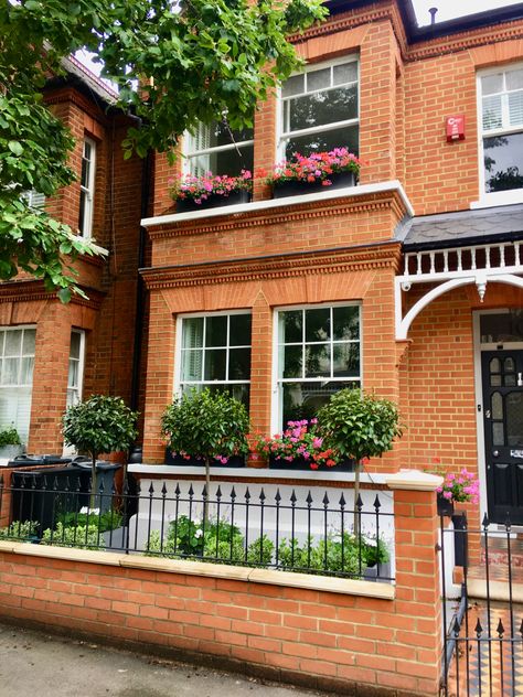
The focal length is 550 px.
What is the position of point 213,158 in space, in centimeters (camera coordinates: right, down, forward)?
(-71, -280, 812)

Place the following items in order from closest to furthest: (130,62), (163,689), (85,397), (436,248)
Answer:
1. (163,689)
2. (130,62)
3. (436,248)
4. (85,397)

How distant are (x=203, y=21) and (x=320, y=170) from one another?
7.49ft

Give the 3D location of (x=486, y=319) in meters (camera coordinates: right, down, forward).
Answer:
(2.90, -0.38, 7.12)

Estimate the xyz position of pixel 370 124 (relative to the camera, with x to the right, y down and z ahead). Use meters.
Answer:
(1.35, -2.79, 6.86)

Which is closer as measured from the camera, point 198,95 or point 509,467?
point 198,95

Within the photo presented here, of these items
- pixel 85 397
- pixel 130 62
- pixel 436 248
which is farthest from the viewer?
pixel 85 397

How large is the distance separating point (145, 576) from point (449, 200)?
19.1 ft

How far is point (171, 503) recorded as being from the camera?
7.11 metres

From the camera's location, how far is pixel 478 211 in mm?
7016

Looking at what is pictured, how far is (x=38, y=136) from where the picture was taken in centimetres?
551

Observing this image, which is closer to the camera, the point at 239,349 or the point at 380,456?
the point at 380,456

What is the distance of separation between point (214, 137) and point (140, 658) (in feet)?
22.1

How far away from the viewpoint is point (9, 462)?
7.45 meters

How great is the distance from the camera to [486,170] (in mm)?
7223

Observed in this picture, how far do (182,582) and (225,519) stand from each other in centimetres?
190

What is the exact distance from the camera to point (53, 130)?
235 inches

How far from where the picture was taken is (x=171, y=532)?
5055mm

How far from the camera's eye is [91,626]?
176 inches

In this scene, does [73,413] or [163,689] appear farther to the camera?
[73,413]

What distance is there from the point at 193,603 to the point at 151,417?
3470mm

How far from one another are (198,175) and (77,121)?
2.58 metres

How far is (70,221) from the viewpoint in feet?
28.7
